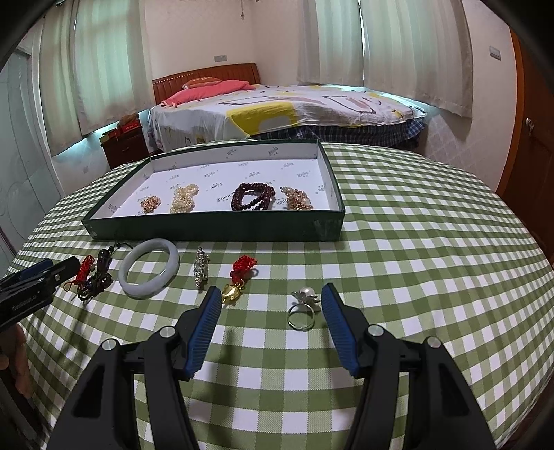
> Is point [202, 215] or is point [193, 103] the farther one from the camera?
A. point [193, 103]
B. point [202, 215]
A
> Relative to the camera, is point [437, 147] nearer than point [441, 237]?
A. No
B. Yes
A
> For my depth test, please say which of point [370, 210] and point [117, 354] is the farther object.
A. point [370, 210]
B. point [117, 354]
A
> How far back from the lens is point [239, 251]?
A. 1545 millimetres
B. 385 millimetres
C. 771 millimetres
D. 192 millimetres
D
> Any idea how far point [441, 237] is from point [437, 147]?
A. 333 millimetres
B. 708 millimetres
C. 3202 millimetres
D. 1506 millimetres
D
> Straight-line distance, point [370, 210] to point [193, 103]?
A. 683 millimetres
B. 1694 millimetres
C. 1076 millimetres
B
